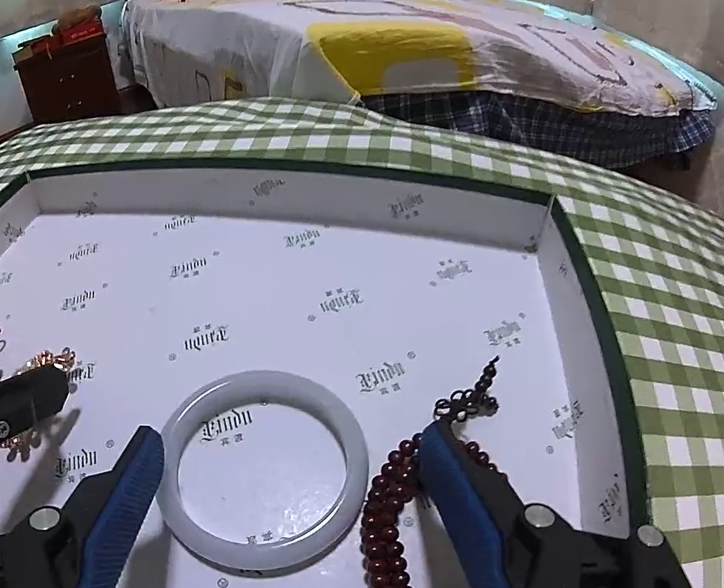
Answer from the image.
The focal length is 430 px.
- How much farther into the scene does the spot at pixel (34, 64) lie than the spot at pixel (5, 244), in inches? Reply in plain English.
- The spot at pixel (34, 64) sits deeper in the scene than the spot at pixel (5, 244), by 42.3 inches.
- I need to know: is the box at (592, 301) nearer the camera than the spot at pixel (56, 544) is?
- no
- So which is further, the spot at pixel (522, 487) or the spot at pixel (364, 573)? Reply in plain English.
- Comparing the spot at pixel (522, 487) with the spot at pixel (364, 573), the object at greater depth is the spot at pixel (522, 487).
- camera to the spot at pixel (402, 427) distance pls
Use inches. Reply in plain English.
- The range from the camera to the spot at pixel (402, 427) is 5.6 inches.
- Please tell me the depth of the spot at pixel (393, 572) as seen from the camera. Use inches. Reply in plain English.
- Relative to the camera, the spot at pixel (393, 572) sits at a depth of 3.9 inches.
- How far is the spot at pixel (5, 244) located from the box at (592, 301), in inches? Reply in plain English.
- The box at (592, 301) lies at a distance from the spot at pixel (5, 244) of about 12.9 inches.
